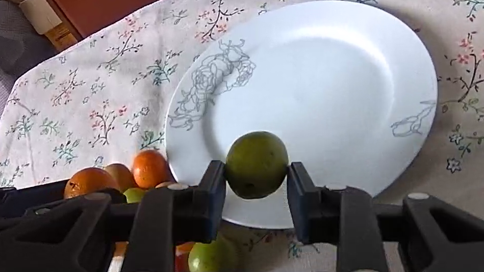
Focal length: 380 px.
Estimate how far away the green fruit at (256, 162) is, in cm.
15.0
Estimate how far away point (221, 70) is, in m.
0.327
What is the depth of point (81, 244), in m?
0.065
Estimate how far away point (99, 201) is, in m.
0.090
